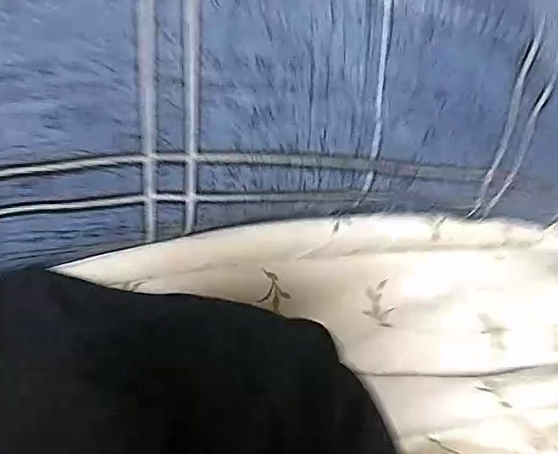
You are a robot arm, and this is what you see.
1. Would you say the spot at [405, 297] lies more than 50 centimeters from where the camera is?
No.
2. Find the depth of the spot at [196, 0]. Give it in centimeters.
Roughly 14.9 centimeters.
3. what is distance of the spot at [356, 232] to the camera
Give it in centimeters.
That's 20.2 centimeters.
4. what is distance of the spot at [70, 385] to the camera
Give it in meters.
I'd estimate 0.136 meters.
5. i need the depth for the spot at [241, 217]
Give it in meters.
The spot at [241, 217] sits about 0.189 meters away.
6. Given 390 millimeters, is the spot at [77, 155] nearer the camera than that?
Yes.
